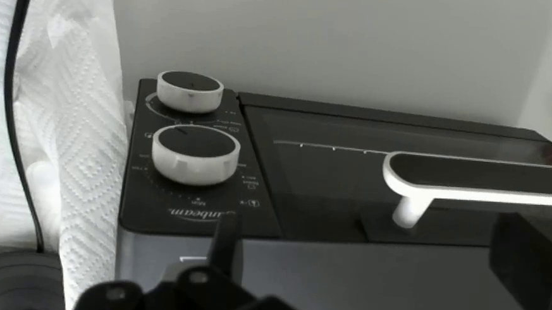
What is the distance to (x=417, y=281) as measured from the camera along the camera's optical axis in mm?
233

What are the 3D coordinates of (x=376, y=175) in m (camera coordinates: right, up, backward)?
(0.063, -0.013, -0.290)

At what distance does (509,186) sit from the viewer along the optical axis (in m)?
0.221

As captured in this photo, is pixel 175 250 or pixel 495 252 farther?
pixel 175 250

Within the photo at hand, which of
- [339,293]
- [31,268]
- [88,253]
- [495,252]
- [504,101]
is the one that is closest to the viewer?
[495,252]

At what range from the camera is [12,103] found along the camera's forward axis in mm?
345

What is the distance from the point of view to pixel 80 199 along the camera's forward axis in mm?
296

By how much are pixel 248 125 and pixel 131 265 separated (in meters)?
0.155

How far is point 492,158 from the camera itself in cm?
36.8

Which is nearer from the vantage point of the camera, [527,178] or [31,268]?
[527,178]

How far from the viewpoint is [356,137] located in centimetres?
35.3

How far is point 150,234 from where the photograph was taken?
192 millimetres

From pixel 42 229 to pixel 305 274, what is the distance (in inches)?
10.51

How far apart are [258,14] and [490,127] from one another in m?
0.237

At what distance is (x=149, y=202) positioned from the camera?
210 mm

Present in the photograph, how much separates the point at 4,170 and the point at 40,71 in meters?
0.085

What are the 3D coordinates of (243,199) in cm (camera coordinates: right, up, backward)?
(-1.6, -2.2, -22.8)
